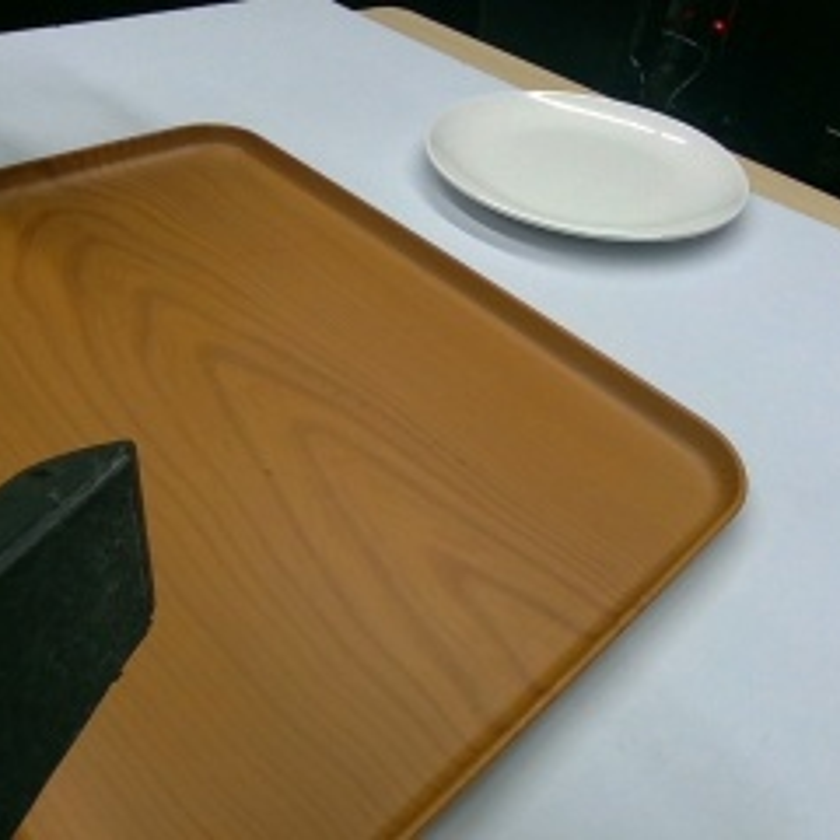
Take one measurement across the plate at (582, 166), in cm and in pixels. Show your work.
Actual span: about 19.7 cm
Edges: (434, 127), (743, 205)
Span in the image = sqrt((743 - 434)^2 + (205 - 127)^2) = 319 px
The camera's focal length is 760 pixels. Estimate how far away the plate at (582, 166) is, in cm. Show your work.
Depth = focal length * actual span / span in the image = 760 * 19.7 / 319 = 46.9 cm
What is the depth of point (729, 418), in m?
0.330
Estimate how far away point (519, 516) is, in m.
0.273
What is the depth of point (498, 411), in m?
0.312
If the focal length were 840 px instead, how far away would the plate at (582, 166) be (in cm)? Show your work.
Depth = focal length * actual span / span in the image = 840 * 19.7 / 319 = 51.9 cm
